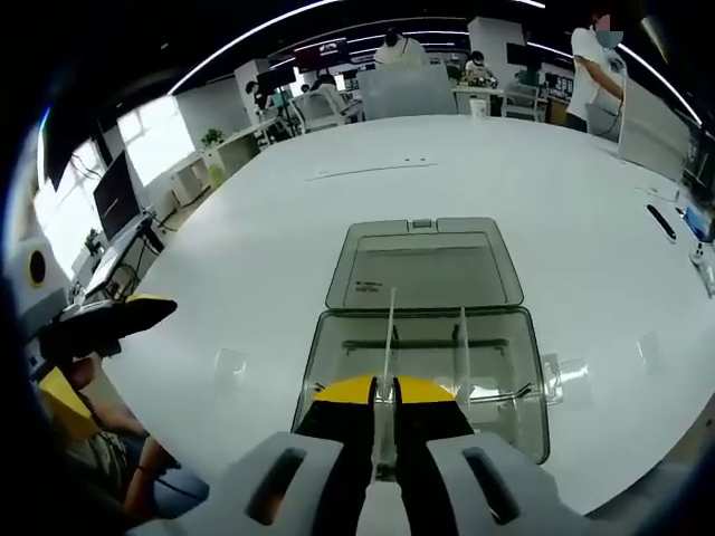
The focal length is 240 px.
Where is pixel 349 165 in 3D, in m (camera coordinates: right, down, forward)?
(-0.064, -0.251, 0.511)

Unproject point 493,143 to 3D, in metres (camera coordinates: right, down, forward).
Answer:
(0.316, -0.351, 0.513)

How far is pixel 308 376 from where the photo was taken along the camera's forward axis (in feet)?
0.487

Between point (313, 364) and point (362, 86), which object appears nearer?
point (313, 364)

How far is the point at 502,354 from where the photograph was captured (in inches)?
6.81

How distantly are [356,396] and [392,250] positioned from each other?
0.184m

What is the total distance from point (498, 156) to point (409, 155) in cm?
21.2

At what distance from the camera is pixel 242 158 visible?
3.215 meters

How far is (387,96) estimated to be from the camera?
0.879m

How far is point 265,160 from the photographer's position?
0.788 m

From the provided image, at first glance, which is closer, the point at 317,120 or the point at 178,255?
the point at 178,255

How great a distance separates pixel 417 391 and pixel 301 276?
22.5cm

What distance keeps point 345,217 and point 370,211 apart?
3.9 centimetres

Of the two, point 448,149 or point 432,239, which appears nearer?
point 432,239

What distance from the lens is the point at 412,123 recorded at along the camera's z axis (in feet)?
2.464

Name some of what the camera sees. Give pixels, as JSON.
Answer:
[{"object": "thin clear plastic divider", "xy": [391, 337]}, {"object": "clear rectangular box fixture", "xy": [525, 380]}]

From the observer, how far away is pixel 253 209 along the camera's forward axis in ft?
1.515

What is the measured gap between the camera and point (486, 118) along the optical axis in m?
0.745
